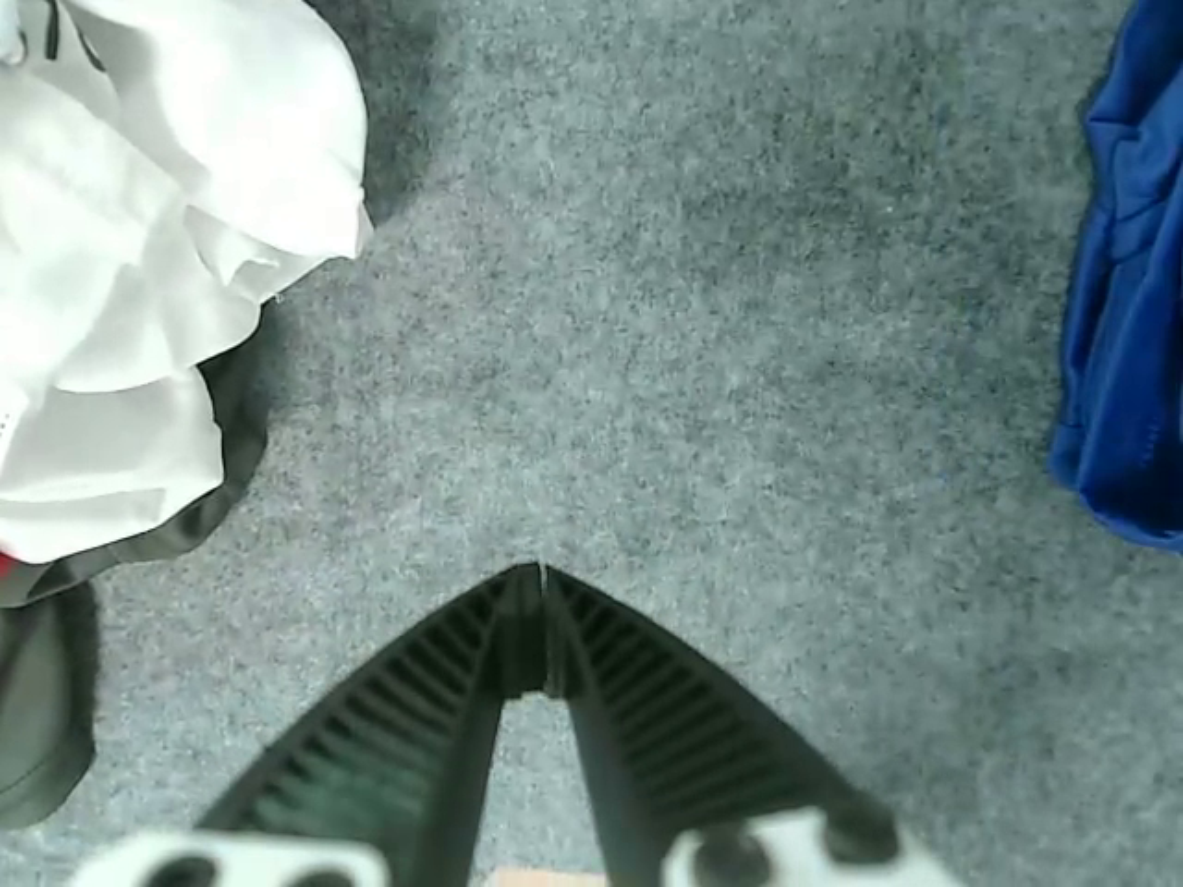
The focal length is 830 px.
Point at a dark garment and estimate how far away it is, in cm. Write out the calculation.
Location: (1119, 444)
Edges: (1116, 39), (1116, 531)
Span in pixels = 531 − 39 = 492 px
Actual span ≈ 11.9 cm
Depth = focal length × actual span / span in pixels = 830 × 11.9 / 492 = 20.1 cm
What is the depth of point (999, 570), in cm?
23.8
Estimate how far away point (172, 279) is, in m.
0.175
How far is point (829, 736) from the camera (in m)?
0.249
